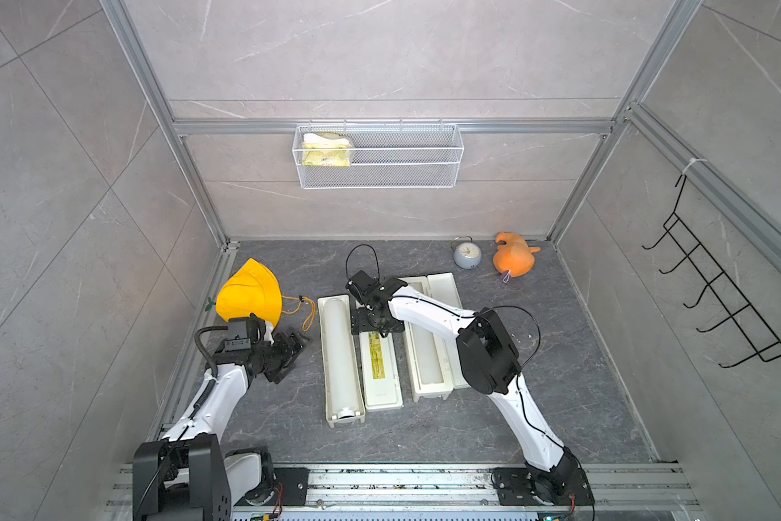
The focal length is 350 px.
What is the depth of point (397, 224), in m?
1.213
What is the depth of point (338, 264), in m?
1.166
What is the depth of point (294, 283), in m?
1.112
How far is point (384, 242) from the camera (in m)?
1.222
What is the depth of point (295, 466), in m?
0.781
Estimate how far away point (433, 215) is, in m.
1.191
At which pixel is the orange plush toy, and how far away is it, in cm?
(515, 256), 107.7 cm
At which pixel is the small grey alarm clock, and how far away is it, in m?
(467, 254), 1.132 m
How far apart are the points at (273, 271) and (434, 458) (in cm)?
72.0
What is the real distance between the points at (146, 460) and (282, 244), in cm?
86.9
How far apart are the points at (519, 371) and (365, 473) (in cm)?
42.3
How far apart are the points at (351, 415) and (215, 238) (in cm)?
79.9
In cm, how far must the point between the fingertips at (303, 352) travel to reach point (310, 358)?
7.9
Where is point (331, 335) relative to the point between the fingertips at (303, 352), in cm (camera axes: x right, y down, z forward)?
6.3, -3.2, 5.2
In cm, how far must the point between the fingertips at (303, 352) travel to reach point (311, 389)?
10.4
